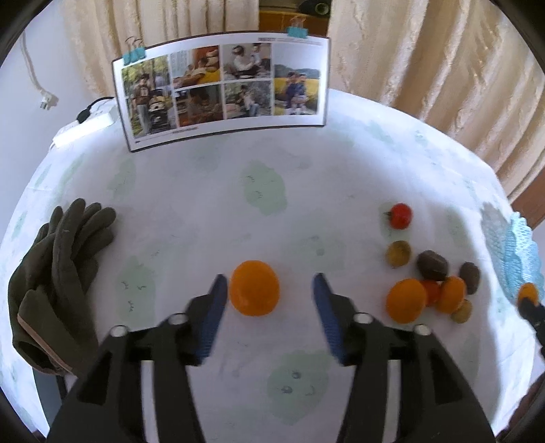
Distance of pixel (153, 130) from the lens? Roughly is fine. Around 0.23 m.
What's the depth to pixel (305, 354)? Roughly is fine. Depth: 0.14 m.
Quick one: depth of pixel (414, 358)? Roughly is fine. Close to 0.05 m.
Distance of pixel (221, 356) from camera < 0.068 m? No
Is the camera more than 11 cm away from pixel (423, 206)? Yes
